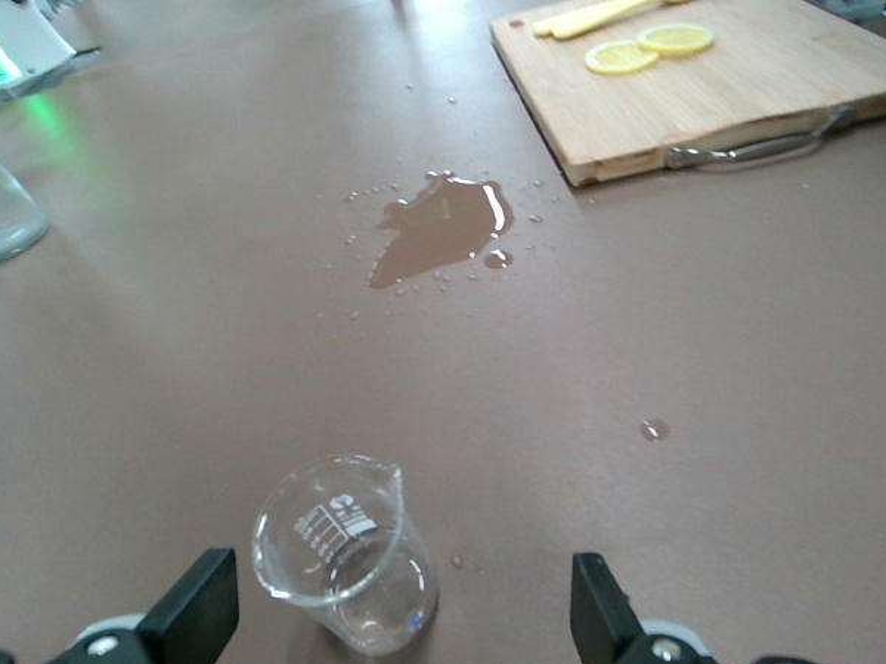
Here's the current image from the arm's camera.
Measured along the approach axis, the fingertips are short of the wooden cutting board located at (786,62) by 269 mm.
The lateral shift required before the jaws line up with the brown puddle located at (451,220) is 16 mm to the right.
Viewed through the wrist-mounted camera, the brown puddle located at (451,220) is displaced vertically from the gripper's boresight by 125 mm up.
Getting the TCP in line with the wooden cutting board located at (786,62) takes 256 mm to the right and 241 mm up.
Along the gripper's pointing direction, the brown puddle located at (451,220) lies ahead of the fingertips by 238 mm.
